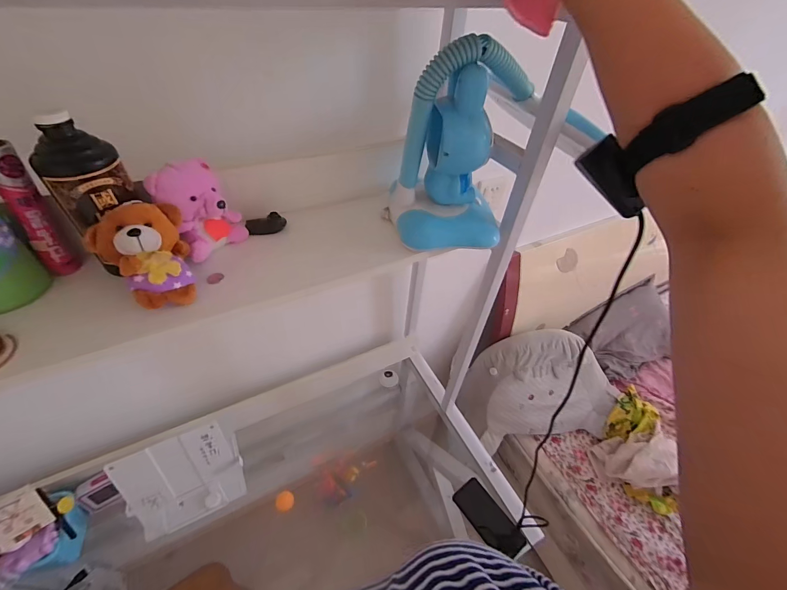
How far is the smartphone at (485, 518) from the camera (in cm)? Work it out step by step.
Opposite edges: (460, 487), (518, 553)
Physical size parallel to the image plane ≈ 19.4 cm
Size in the image = √((518 − 460)² + (553 − 487)²) = 88 px
Focal length ≈ 340 px
Depth = focal length × physical size / size in the image = 340 × 19.4 / 88 = 75.0 cm
